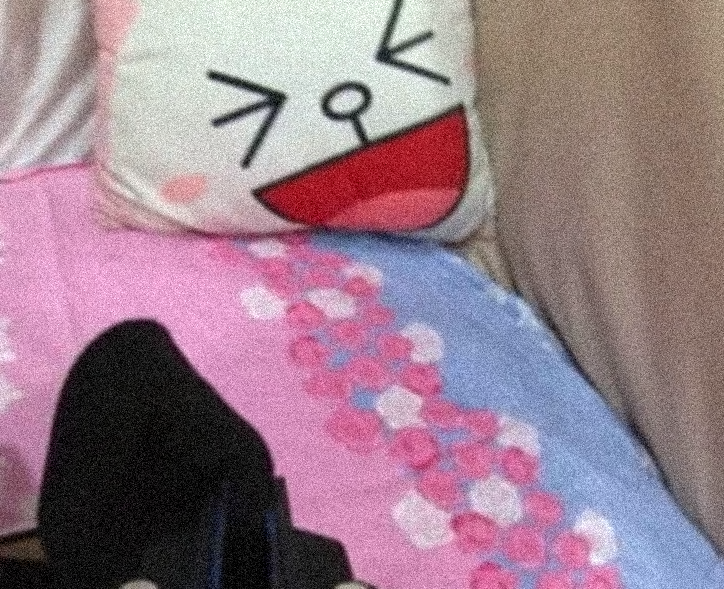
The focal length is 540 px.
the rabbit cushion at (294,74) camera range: 407 millimeters.
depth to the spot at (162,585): 74 millimeters.
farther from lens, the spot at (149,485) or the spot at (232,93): The spot at (232,93).
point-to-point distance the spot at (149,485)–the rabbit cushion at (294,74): 366 millimeters.
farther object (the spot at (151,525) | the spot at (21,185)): The spot at (21,185).
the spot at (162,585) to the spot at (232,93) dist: 398 millimeters.
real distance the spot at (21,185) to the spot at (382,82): 371 millimeters.
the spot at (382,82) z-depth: 425 millimeters.
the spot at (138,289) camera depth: 385 millimeters.
